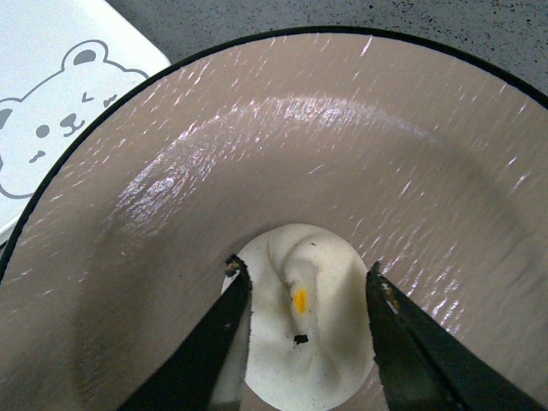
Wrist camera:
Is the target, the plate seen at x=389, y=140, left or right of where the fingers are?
Right
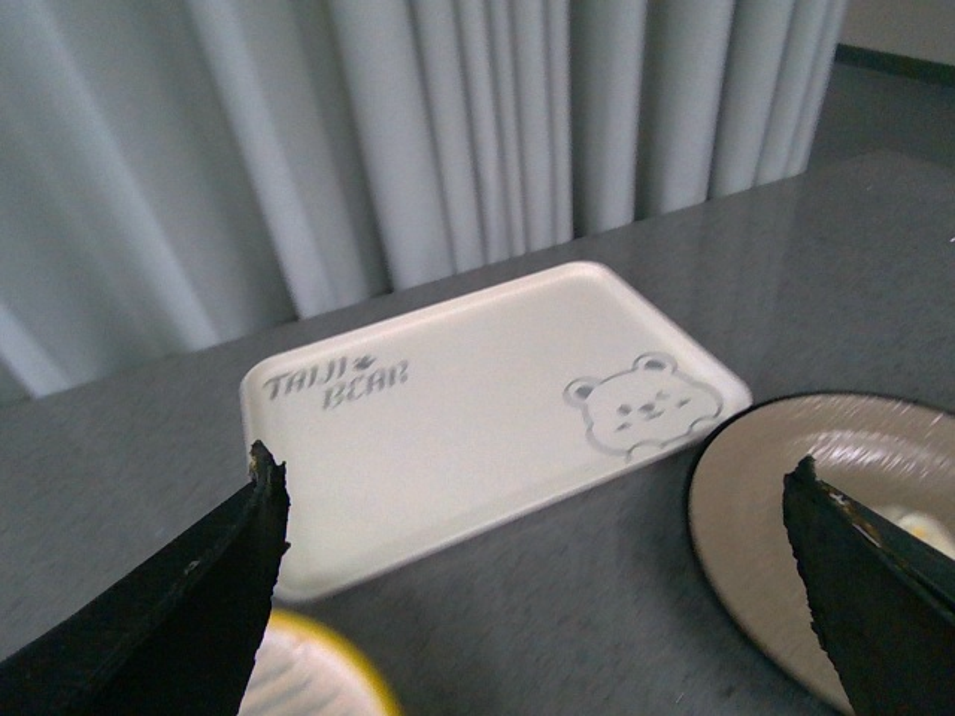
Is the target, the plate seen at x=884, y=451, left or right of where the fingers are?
Right
